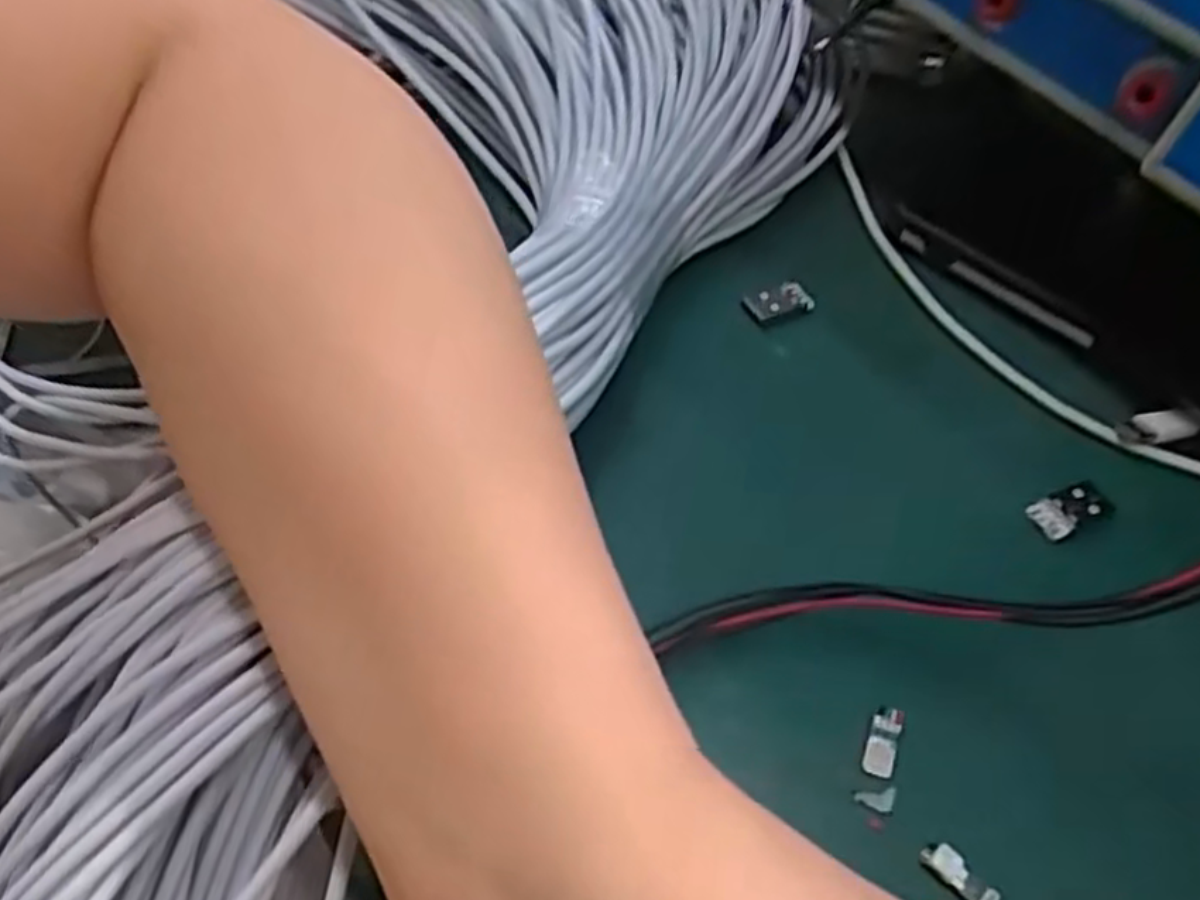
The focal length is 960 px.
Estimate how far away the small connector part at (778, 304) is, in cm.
31.1
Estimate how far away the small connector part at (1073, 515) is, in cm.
26.3
